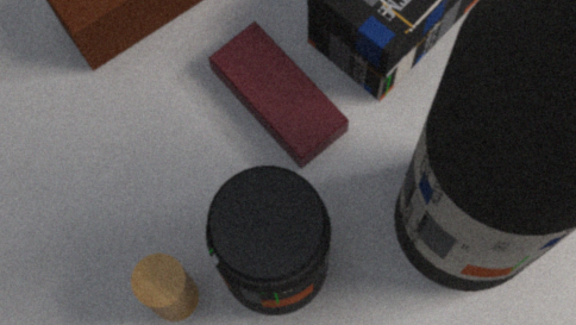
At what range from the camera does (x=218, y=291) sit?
53.5 centimetres

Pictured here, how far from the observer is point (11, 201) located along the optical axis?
1.821 feet

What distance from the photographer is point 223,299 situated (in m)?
0.533

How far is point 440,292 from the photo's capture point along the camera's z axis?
53.2 centimetres

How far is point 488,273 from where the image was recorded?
1.546ft

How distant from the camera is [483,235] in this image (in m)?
0.399

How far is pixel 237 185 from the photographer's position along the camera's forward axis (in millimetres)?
438

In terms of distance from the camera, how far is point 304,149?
53.7cm
